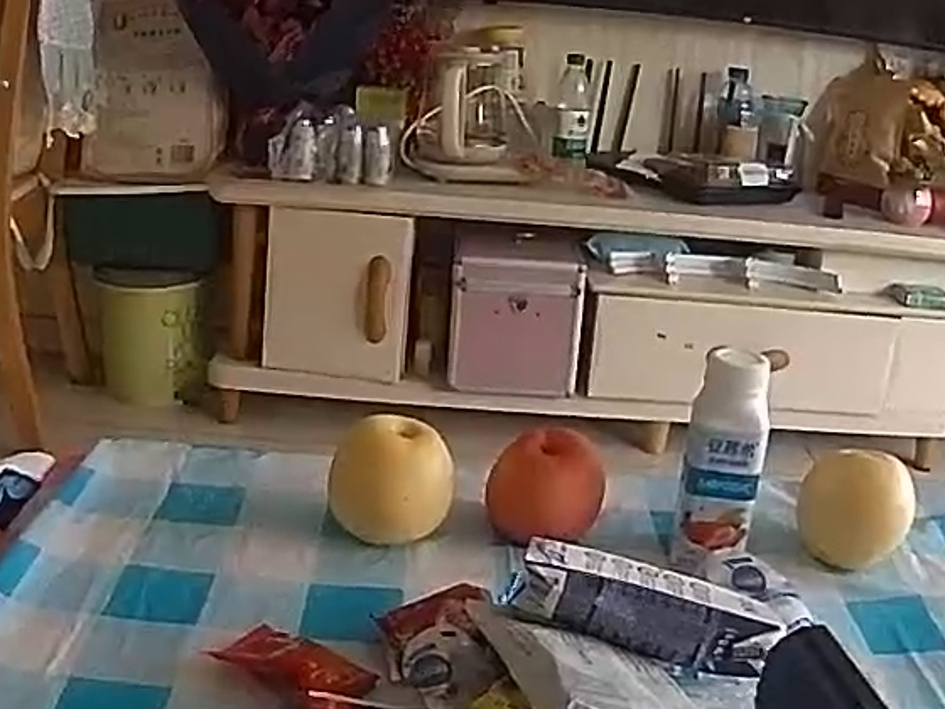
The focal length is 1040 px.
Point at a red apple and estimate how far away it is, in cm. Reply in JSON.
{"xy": [545, 492], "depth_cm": 62.8}
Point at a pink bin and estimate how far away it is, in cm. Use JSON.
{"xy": [518, 279], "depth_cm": 165.7}
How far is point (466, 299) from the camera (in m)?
1.67
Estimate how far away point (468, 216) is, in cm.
173.8
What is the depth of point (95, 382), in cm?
202.0
